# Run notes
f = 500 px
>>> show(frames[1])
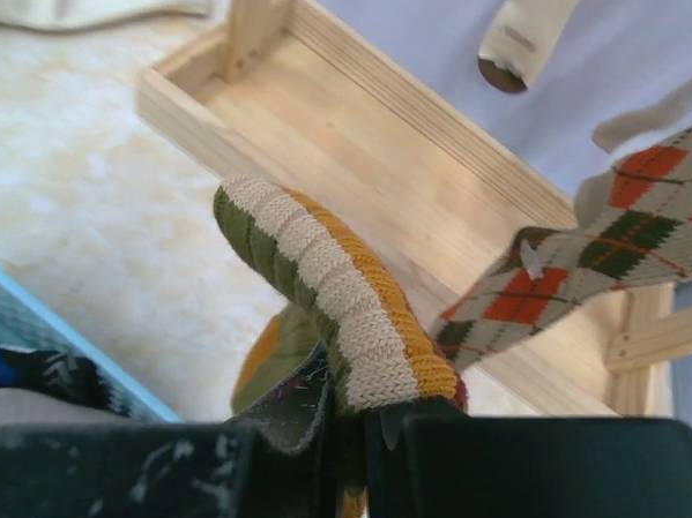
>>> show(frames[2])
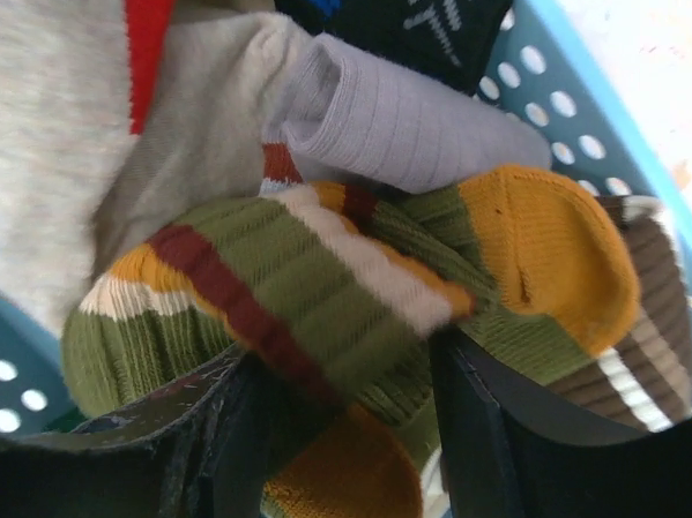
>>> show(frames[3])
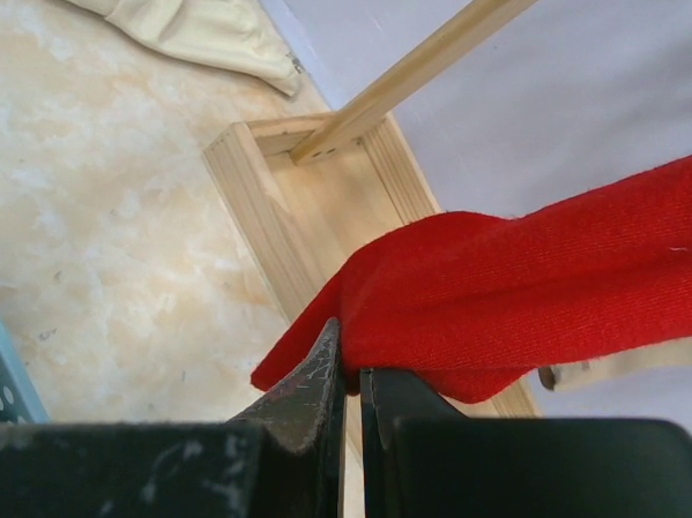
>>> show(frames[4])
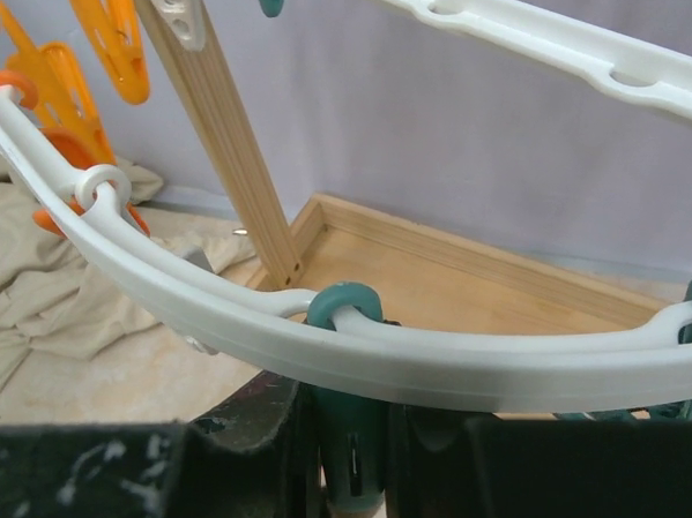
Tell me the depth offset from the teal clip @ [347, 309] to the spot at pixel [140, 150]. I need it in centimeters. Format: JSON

{"estimate_cm": 63}

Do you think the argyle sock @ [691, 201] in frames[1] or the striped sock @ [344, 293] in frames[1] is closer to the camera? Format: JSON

{"estimate": "striped sock"}

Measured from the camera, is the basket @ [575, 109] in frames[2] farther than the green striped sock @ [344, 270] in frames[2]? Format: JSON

{"estimate": true}

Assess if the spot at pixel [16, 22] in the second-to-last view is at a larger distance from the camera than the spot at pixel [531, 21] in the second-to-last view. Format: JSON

{"estimate": false}

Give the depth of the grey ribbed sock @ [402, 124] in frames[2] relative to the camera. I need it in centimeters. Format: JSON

{"estimate_cm": 11}

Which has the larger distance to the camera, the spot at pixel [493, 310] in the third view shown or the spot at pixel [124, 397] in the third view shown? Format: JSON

{"estimate": "spot at pixel [124, 397] in the third view shown"}

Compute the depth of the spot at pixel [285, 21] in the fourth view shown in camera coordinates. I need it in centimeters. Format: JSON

{"estimate_cm": 51}

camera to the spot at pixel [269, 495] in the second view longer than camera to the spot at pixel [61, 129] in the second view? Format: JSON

{"estimate": true}

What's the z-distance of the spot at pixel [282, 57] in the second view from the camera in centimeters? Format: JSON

{"estimate_cm": 13}

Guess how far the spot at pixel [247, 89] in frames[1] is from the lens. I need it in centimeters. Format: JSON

{"estimate_cm": 53}

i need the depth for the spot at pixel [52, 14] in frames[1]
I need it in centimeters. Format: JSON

{"estimate_cm": 47}

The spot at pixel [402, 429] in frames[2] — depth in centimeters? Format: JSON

{"estimate_cm": 15}

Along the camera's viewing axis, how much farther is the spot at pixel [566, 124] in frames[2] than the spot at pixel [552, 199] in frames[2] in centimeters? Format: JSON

{"estimate_cm": 2}

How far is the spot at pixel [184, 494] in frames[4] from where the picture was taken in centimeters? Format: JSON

{"estimate_cm": 3}

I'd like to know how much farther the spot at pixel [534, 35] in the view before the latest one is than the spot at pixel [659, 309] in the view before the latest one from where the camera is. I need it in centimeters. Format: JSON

{"estimate_cm": 40}

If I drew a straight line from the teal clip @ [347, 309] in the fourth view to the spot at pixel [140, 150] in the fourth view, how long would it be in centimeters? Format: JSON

{"estimate_cm": 72}

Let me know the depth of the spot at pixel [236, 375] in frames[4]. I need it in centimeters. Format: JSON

{"estimate_cm": 59}

